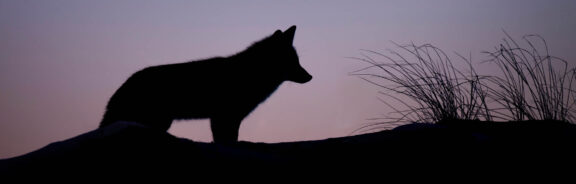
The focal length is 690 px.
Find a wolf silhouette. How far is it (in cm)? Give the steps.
Pixel: (208, 88)
Edge pixels: (104, 116), (298, 64)
Span in the image = sqrt((298 - 104)^2 + (116 - 64)^2) = 201 px
Physical span: about 69.0 cm
Depth = focal length * physical span / span in the image = 690 * 69.0 / 201 = 236.9 cm
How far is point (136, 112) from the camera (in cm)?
219.5
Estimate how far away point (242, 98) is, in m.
2.431
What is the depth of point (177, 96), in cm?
227.1
